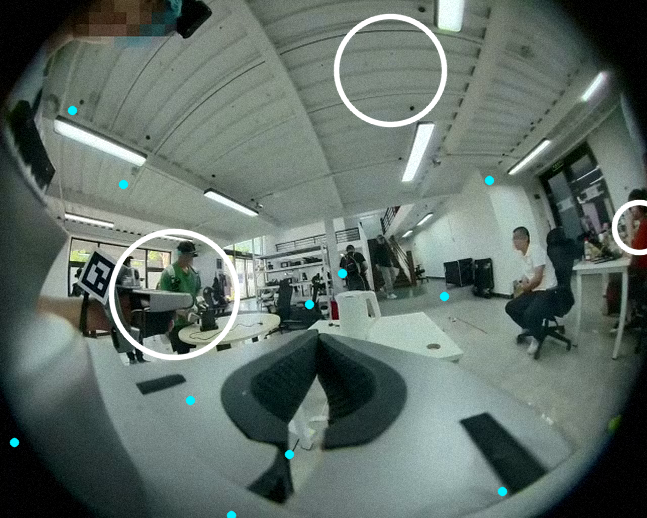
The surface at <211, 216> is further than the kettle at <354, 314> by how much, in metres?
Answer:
2.43
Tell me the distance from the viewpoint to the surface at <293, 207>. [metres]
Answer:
3.47
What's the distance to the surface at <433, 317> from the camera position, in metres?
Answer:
2.40
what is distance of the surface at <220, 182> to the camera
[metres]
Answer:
2.09
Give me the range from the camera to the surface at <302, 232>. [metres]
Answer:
5.24
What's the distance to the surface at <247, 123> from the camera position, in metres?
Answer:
1.25
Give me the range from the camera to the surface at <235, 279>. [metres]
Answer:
5.15
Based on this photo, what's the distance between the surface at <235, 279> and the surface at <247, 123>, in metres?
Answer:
5.08
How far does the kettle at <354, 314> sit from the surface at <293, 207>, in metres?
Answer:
3.27
